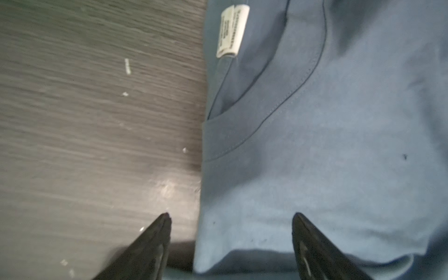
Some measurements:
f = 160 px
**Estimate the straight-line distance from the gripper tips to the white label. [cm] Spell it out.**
eleven centimetres

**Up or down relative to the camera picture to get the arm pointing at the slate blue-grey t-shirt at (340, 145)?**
up

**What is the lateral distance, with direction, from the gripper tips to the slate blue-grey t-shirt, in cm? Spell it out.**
right eight centimetres

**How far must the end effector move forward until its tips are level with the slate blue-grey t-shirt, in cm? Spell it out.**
three centimetres

